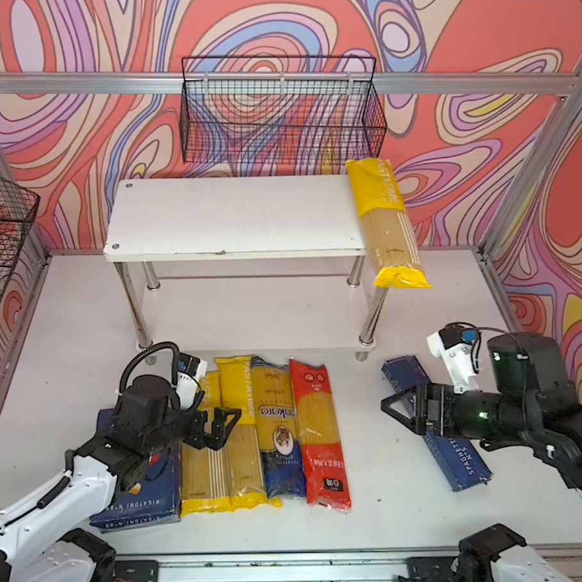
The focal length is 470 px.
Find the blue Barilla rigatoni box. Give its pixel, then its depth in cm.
(155, 496), 77.3 cm
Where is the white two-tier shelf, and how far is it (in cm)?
(299, 217), 80.2 cm
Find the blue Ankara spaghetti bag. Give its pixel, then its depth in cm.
(280, 414), 91.3 cm
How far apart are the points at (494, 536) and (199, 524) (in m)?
0.463
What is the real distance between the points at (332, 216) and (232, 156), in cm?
37.1
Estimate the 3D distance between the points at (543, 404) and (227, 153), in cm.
80.9
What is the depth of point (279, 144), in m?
1.061
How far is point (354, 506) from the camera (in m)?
0.845
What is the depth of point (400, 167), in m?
1.109
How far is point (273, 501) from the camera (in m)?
0.807
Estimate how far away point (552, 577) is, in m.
0.588
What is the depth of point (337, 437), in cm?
90.0
